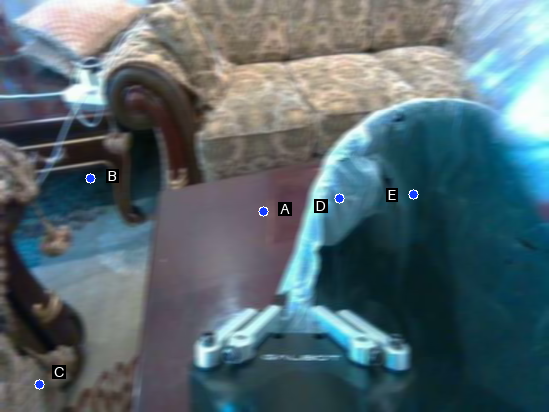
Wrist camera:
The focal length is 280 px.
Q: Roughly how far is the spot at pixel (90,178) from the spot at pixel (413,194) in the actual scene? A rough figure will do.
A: 1.93 m
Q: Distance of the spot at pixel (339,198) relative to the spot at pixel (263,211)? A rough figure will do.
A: roughly 0.57 m
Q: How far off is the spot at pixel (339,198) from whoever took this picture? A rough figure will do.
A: Somewhere near 0.19 m.
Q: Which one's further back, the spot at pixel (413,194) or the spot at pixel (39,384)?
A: My answer is the spot at pixel (39,384).
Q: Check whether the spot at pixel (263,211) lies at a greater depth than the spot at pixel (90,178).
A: No
